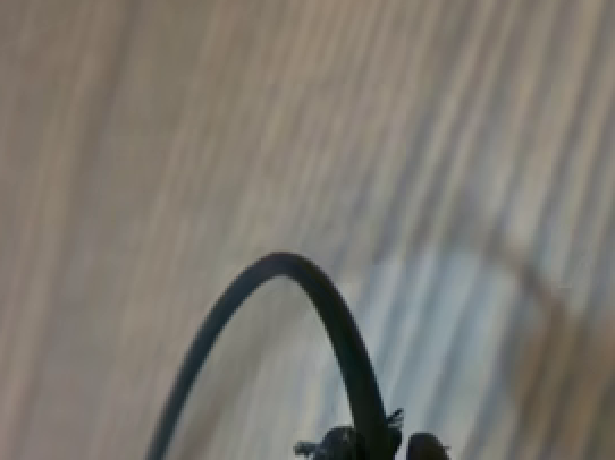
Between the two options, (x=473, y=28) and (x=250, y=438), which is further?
(x=250, y=438)

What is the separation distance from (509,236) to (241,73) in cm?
7.7

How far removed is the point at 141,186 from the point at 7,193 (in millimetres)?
44

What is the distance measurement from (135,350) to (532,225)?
0.104 meters

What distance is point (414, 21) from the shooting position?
16.5cm

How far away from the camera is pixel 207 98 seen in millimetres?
187

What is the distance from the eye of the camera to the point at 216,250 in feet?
0.606

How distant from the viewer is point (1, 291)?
0.212 metres

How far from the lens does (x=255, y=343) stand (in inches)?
7.06

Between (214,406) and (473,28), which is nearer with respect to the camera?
(473,28)

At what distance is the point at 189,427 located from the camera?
0.611 ft

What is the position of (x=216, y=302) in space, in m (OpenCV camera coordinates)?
(-0.021, 0.017, 0.184)

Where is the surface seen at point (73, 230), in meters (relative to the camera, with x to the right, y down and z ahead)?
(-0.061, 0.000, 0.203)

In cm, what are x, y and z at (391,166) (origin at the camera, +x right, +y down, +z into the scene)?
(1.9, -1.5, 16.6)

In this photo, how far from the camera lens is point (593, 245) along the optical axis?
14.7cm

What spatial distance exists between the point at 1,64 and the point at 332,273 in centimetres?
11.6

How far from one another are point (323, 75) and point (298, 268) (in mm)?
46

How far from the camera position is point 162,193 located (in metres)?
0.192

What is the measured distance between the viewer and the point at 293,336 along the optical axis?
6.90 inches

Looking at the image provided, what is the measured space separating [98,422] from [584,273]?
12.7 cm

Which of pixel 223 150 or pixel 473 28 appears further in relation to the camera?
pixel 223 150
